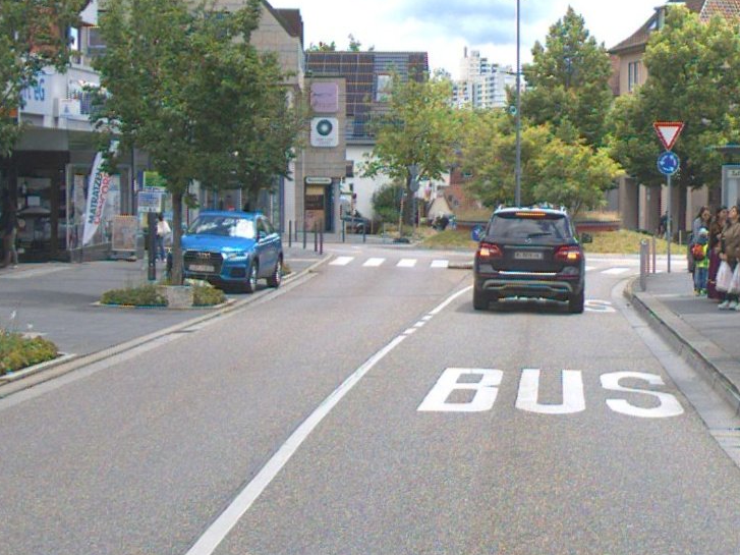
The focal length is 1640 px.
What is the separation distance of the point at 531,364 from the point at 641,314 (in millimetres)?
10614

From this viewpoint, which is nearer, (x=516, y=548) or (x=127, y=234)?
(x=516, y=548)

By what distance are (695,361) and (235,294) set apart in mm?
18298

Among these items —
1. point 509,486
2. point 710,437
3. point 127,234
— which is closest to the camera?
point 509,486

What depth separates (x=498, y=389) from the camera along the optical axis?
1544 cm

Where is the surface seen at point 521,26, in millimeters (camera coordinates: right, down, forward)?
(4957, -7824, 53443)

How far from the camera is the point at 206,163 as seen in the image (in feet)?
98.0

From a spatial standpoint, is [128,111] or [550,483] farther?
[128,111]

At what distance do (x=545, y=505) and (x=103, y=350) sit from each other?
1247 cm

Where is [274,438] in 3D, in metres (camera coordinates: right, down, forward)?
(-0.69, 1.11, 12.05)

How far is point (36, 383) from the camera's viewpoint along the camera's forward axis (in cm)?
1649

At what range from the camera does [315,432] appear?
482 inches

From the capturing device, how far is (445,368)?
706 inches

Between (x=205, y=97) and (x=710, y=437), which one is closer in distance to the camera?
(x=710, y=437)

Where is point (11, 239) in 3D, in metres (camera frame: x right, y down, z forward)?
(-8.18, -0.83, 38.42)

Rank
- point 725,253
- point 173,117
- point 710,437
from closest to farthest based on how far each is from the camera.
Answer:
point 710,437, point 725,253, point 173,117

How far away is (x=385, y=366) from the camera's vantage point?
18050mm

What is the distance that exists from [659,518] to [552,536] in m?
0.82

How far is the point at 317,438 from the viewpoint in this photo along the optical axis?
1195 cm

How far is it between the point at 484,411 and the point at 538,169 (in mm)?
53052

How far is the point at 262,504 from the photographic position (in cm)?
914

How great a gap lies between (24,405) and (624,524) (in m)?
7.69

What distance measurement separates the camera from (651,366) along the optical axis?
60.1 ft
